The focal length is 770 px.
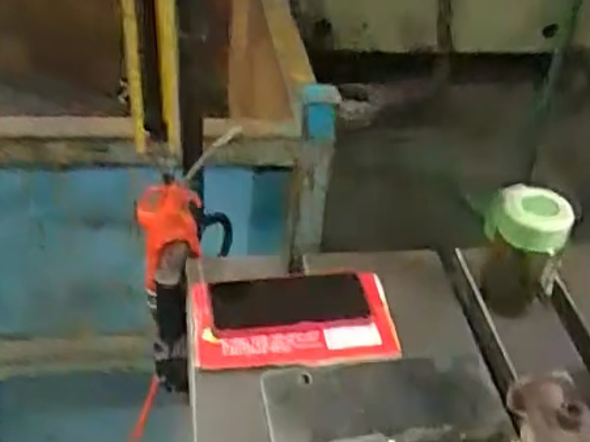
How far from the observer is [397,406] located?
1.813 feet

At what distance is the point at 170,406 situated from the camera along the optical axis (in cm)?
145.7

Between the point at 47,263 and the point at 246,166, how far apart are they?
1.109 feet

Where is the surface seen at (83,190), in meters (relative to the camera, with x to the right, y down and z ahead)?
(-0.300, -0.044, 1.089)

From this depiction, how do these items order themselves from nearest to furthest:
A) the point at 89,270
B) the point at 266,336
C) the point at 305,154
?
the point at 266,336, the point at 305,154, the point at 89,270

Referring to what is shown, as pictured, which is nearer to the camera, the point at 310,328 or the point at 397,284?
the point at 310,328

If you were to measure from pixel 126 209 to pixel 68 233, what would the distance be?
92 mm

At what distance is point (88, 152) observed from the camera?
1048 millimetres

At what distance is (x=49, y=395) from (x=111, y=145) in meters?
0.721

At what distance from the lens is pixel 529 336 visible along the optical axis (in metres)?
0.840

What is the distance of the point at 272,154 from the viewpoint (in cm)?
105.9

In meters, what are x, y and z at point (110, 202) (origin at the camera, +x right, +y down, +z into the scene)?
(-0.267, -0.027, 1.112)

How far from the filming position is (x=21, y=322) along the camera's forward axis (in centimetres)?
123.3

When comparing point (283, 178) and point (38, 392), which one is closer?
point (283, 178)

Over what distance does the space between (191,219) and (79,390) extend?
31.39 inches

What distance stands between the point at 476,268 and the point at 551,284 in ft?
0.287

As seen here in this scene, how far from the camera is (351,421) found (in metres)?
0.542

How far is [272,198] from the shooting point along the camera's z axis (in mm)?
1140

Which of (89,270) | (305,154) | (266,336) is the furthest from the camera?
(89,270)

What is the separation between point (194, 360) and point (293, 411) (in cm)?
22.0

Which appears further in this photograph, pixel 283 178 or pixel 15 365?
pixel 15 365

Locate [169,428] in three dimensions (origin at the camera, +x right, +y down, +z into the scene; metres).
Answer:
(-0.241, 0.398, 1.476)

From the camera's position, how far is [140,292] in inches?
46.83
